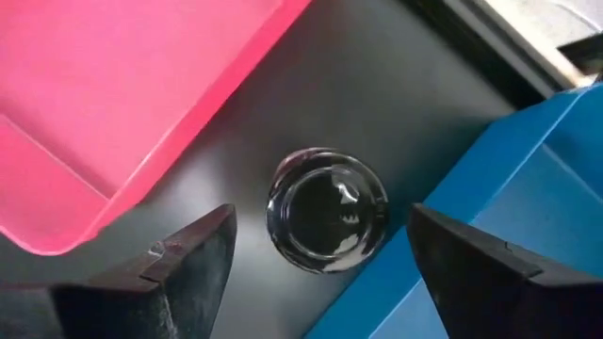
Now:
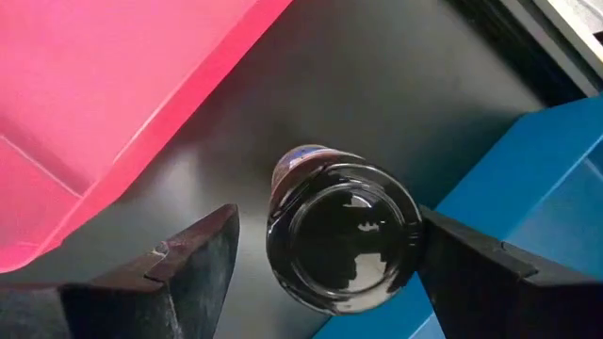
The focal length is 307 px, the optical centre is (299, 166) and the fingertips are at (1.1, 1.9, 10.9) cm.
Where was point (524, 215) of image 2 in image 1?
[489, 199]
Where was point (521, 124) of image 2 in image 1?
[493, 128]
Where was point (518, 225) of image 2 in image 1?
[485, 208]
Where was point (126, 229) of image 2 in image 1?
[149, 226]
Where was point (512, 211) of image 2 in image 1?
[480, 198]
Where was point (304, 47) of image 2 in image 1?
[304, 64]
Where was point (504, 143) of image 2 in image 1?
[479, 145]
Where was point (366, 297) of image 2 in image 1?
[346, 258]
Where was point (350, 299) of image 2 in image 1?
[334, 262]
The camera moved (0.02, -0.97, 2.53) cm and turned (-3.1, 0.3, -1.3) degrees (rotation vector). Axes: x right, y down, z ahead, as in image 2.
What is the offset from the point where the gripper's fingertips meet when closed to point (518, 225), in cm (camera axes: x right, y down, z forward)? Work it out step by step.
In image 1: (485, 208)
Lens distortion: small
Corrected for the turn = (485, 208) rotated by (3.1, -0.3, 1.3) degrees = (481, 195)
Disparity in x = 481 - 518 = -37 px
Pixels from centre = 481 - 299 = 182 px
Depth = (focal length · move right - pixels from centre · move ahead) / disparity = (307 · 0.02 - 182 · 2.53) / (-37) = (6.14 - 460.46) / (-37) = -454.32 / (-37) = 12.3 cm
Right of the camera = (x - centre x) · depth / focal length = (518 - 299) · 12.3 / 307 = 8.8 cm
Down from the camera = (y - centre y) · depth / focal length = (225 - 166) · 12.3 / 307 = 2.4 cm
Offset = (right, down, depth) - fingertips = (8.8, 2.4, 12.3) - (1.1, 1.9, 10.9) = (7.7, 0.5, 1.4) cm
Between the fingers? no
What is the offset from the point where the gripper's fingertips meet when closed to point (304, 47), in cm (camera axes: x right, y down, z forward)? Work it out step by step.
In image 1: (304, 64)
Lens distortion: small
Corrected for the turn = (304, 64) rotated by (3.1, -0.3, 1.3) degrees = (305, 45)
Disparity in y = 45 - 47 = -2 px, too small to triangulate
Estimated depth ≈ 18.0 cm
Right of the camera = (x - centre x) · depth / focal length = (304 - 299) · 18.0 / 307 = 0.3 cm
Down from the camera = (y - centre y) · depth / focal length = (47 - 166) · 18.0 / 307 = -7.0 cm
Offset = (right, down, depth) - fingertips = (0.3, -7.0, 18.0) - (1.1, 1.9, 10.9) = (-0.8, -8.9, 7.1) cm
Between the fingers? no
